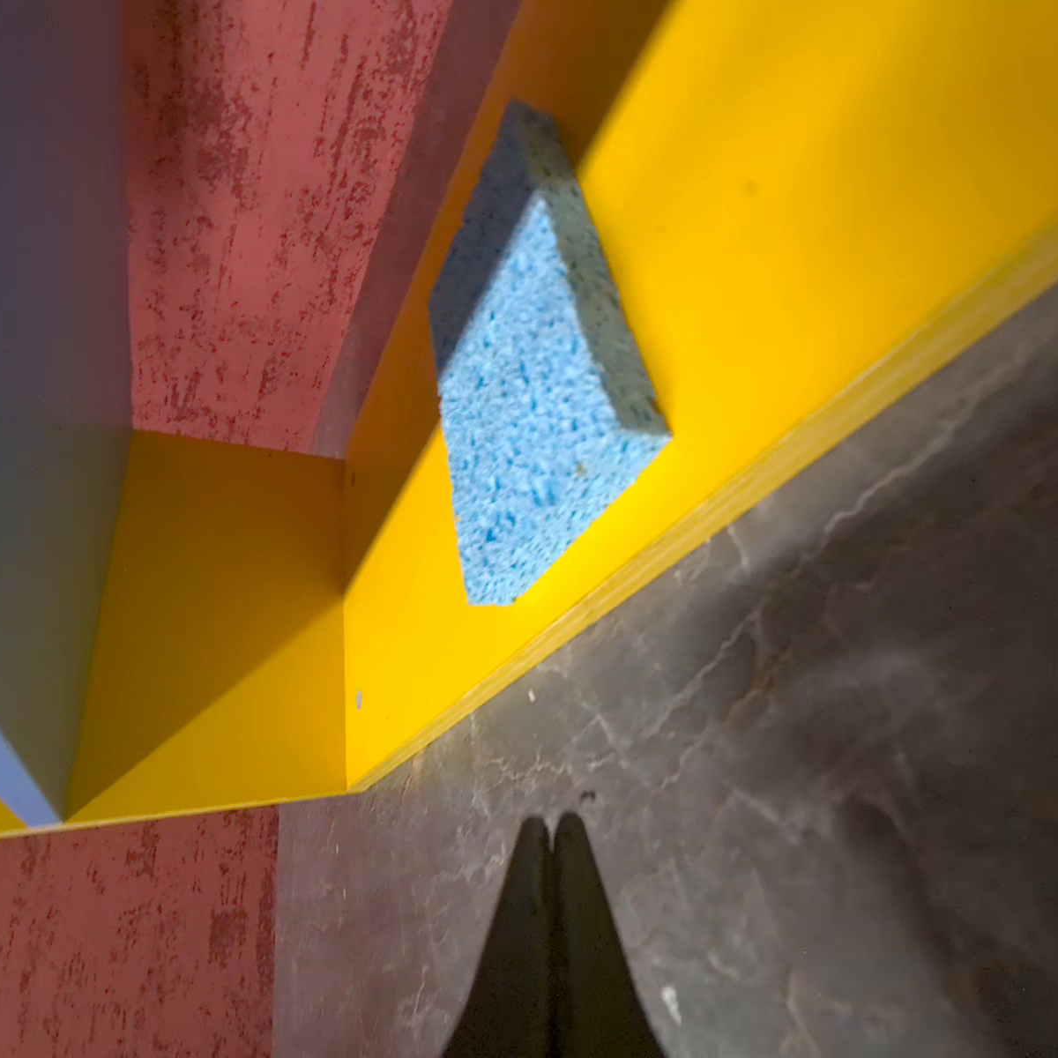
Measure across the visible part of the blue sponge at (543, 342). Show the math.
Real span ≈ 12.0 cm
Endpoints: (511, 104), (571, 543)
Span in pixels = √((571 − 511)² + (543 − 104)²) = 443 px
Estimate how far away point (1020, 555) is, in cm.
7.9
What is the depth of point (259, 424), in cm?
63.2
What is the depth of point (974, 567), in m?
0.08
